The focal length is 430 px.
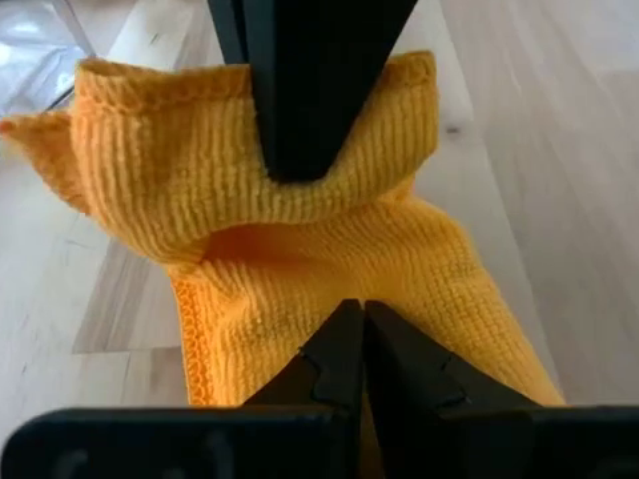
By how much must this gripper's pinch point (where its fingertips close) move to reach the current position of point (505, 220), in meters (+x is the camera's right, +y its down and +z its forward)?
(0.044, -0.026, 0.017)

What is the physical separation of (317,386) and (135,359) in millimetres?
80

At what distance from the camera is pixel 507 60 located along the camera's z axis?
16.8 centimetres

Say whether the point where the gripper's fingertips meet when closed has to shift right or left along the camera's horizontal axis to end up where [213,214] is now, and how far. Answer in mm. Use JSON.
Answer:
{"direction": "left", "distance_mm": 31}

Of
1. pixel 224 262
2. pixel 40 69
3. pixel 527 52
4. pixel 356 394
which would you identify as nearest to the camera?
pixel 356 394

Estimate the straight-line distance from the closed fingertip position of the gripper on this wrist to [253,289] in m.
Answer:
0.029

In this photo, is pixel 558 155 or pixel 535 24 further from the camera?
pixel 535 24

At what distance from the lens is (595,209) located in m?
0.123

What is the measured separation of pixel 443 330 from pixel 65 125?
3.36 inches

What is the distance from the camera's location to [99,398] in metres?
0.117

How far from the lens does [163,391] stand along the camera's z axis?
115mm

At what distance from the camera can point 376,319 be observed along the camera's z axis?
0.092m

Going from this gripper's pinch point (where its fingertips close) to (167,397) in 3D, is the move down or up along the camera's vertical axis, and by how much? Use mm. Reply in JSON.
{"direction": "down", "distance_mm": 22}

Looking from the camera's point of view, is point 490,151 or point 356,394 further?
point 490,151

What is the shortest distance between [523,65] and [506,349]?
0.122 meters

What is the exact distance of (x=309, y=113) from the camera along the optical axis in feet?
0.242

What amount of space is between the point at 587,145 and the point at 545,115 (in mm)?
19

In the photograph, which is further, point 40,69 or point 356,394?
point 40,69

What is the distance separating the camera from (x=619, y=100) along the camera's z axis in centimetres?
14.5

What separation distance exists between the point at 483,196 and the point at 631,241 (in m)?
0.041

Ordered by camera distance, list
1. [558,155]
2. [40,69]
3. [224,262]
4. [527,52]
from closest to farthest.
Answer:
[224,262], [558,155], [527,52], [40,69]

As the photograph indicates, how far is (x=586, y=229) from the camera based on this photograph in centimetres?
12.0

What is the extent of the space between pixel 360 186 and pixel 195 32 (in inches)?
7.60

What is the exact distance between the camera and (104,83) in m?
0.066

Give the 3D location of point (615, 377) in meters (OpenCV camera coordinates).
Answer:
(0.067, 0.031, 0.096)

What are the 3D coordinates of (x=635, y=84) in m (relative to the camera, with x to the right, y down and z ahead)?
(0.110, -0.054, 0.148)

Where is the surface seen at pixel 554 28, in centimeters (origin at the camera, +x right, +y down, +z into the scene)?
(9.6, -8.6, 17.4)
